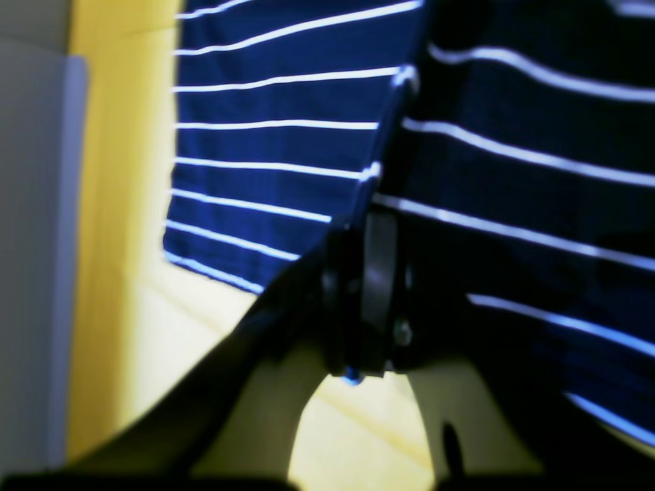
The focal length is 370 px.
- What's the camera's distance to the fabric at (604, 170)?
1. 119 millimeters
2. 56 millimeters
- 1
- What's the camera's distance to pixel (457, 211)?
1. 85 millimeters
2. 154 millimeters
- 2
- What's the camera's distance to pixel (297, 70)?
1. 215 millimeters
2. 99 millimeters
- 1
